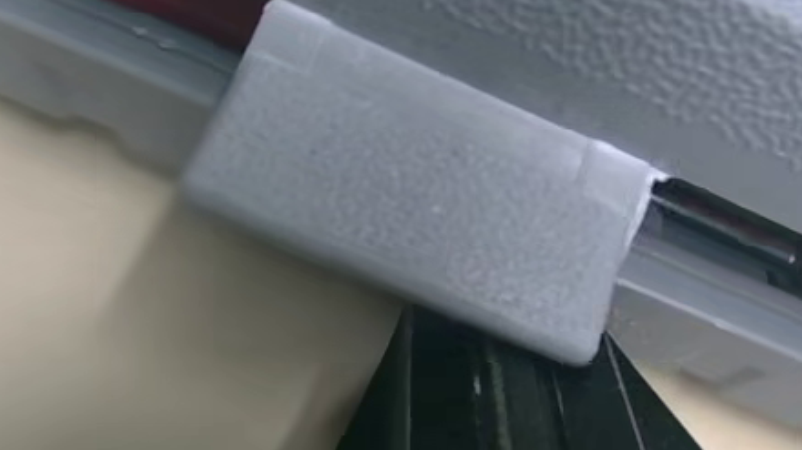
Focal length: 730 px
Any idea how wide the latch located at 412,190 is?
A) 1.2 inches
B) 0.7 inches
B

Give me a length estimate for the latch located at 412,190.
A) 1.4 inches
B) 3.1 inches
A

